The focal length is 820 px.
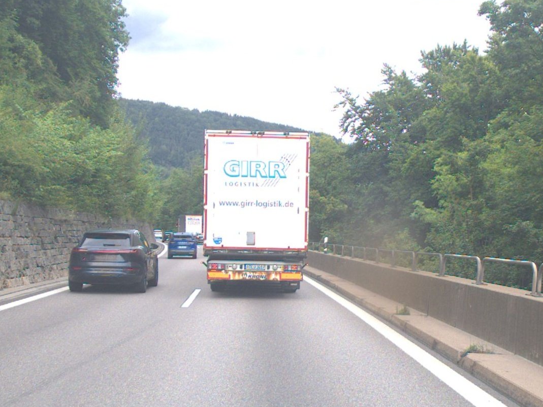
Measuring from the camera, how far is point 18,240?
22.6 metres

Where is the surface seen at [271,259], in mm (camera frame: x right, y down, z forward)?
(2, 1497, 22969)

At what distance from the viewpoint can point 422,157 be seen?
170 ft

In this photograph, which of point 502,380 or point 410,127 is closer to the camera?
point 502,380

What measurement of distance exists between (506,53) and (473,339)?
13.6m

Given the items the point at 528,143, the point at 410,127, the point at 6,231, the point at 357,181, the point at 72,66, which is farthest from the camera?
the point at 72,66

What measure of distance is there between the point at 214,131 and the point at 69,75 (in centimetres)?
5400

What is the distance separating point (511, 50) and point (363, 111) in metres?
39.4

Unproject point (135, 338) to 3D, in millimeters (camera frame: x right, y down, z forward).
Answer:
(-2020, 1920, 12197)

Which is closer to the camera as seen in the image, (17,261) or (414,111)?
(17,261)

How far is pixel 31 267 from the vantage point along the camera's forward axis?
2332 cm

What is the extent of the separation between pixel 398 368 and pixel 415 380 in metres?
0.80

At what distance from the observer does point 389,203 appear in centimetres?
5864

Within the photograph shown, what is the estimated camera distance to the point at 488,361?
9.25 meters

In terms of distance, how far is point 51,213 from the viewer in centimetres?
2763

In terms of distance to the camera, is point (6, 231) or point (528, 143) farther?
point (528, 143)

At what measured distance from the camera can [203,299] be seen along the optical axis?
19.8 m

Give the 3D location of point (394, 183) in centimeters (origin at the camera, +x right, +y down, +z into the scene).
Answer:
(814, -121, 5384)

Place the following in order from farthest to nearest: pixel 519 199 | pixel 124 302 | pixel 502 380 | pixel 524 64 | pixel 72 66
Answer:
pixel 72 66 > pixel 519 199 > pixel 524 64 > pixel 124 302 > pixel 502 380

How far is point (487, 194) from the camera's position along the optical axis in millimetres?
31954

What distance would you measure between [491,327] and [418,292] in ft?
16.7

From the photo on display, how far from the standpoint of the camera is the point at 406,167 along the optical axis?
51712 mm

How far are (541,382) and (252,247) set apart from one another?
11.8 m
